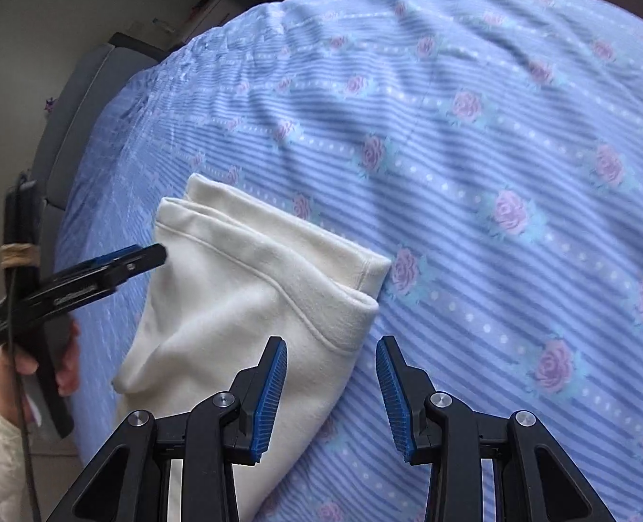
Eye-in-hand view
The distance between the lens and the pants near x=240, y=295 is 18.0 cm.
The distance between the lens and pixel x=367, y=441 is 12.9 cm.
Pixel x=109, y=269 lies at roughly 16.2 cm from the camera.
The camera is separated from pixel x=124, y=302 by 36.2 cm.
